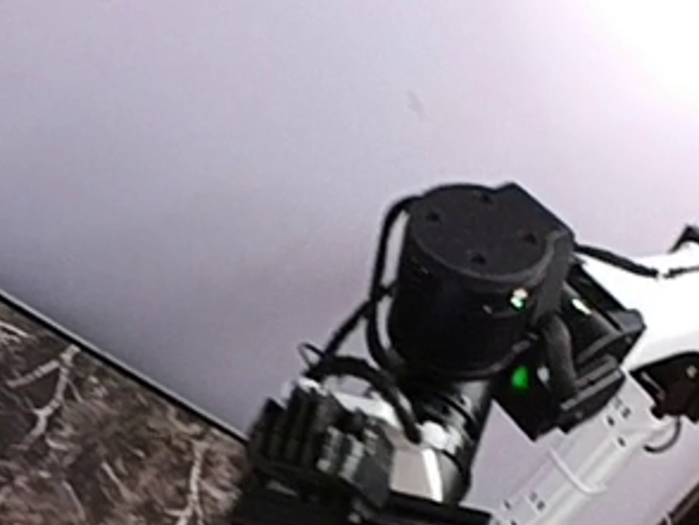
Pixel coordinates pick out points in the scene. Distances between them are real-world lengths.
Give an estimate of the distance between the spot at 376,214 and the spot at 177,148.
21.7 cm

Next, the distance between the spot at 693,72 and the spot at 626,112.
7.8 cm

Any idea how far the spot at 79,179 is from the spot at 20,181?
7.7 cm

